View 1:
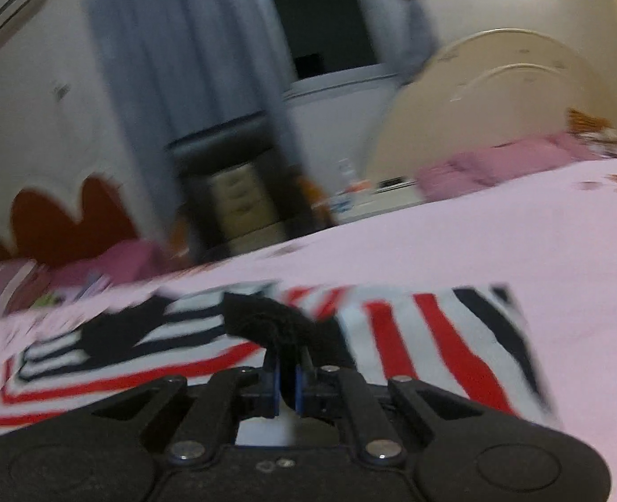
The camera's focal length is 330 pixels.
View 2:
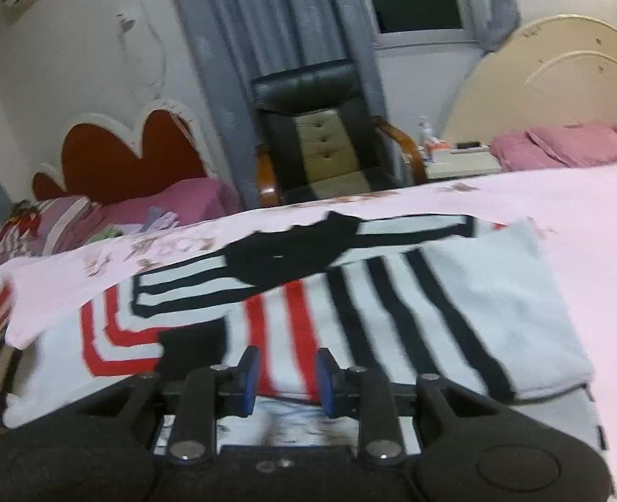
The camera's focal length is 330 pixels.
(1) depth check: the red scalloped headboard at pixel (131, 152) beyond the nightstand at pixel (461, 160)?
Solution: Yes.
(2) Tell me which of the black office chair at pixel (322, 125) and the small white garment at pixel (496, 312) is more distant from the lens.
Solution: The black office chair.
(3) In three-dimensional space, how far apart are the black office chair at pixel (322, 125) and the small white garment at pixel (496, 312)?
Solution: Approx. 1.16 metres.
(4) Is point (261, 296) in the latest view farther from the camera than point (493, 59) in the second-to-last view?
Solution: No.
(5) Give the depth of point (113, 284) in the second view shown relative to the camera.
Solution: Approx. 0.37 metres.
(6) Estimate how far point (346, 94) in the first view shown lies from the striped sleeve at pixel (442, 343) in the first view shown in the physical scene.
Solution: Approx. 1.46 metres.
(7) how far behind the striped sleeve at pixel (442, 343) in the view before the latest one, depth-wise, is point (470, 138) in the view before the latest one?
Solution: Approx. 1.20 metres.
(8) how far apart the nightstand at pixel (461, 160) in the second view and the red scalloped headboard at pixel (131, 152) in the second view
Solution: Approx. 1.63 metres.
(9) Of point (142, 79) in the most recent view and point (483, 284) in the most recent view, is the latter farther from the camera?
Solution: No.
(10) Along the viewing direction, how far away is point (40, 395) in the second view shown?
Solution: Approx. 0.25 metres.
